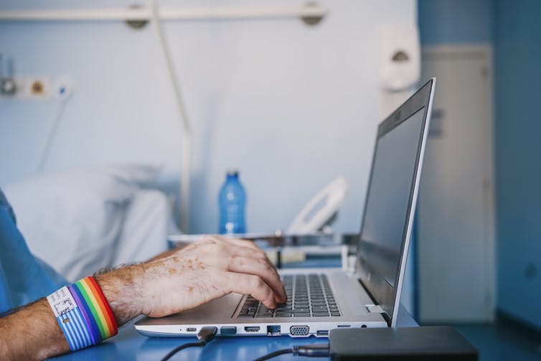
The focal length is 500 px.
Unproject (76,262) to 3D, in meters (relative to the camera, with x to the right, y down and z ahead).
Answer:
(-0.55, 0.23, 1.42)

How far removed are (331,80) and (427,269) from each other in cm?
193

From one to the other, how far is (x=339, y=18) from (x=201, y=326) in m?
1.97

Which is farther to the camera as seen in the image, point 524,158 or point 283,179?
point 524,158

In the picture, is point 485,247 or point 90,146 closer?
point 90,146

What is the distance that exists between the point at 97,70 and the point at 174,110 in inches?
15.9

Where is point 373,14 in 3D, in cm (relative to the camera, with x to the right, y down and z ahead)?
(47, -75, 226)

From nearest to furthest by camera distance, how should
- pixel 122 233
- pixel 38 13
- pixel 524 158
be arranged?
pixel 122 233
pixel 38 13
pixel 524 158

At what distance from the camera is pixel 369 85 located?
227 cm

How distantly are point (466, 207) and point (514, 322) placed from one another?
2.73ft

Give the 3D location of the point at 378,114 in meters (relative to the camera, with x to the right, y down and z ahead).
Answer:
(0.49, -0.30, 2.27)

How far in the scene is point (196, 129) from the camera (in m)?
2.30

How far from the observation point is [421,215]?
360 centimetres

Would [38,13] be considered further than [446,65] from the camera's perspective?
No

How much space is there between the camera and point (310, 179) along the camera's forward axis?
228 centimetres

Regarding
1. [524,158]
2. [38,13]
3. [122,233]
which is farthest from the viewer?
[524,158]

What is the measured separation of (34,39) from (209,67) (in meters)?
0.83

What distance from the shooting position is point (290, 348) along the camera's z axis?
0.51 m

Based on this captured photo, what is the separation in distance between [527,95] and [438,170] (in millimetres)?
767

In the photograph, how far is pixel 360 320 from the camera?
0.57m

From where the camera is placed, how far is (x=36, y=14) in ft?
7.38

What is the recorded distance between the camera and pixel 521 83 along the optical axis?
3.22 m

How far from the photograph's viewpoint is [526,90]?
3.15m
